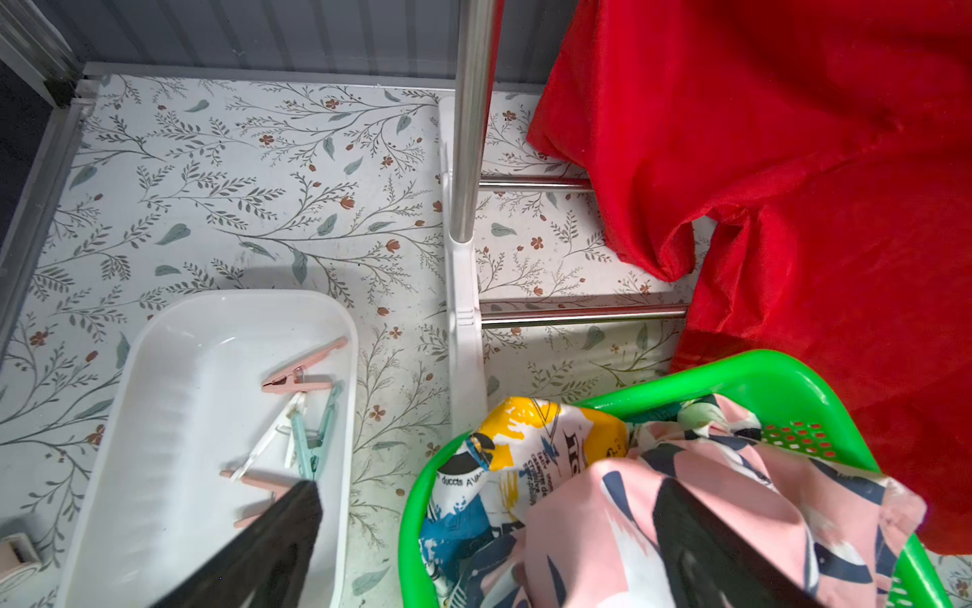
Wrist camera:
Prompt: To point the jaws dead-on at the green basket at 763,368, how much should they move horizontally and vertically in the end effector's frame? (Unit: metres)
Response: Right 0.237 metres; down 0.090 metres

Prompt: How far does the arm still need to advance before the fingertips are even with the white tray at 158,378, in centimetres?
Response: 15.2 centimetres

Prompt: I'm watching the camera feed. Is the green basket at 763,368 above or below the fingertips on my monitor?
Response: Above

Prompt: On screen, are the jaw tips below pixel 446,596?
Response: No

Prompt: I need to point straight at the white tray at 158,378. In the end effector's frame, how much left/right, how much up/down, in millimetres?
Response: Left 258 millimetres; down 82 millimetres

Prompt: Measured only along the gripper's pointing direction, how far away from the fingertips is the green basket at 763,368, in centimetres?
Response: 17.3 centimetres

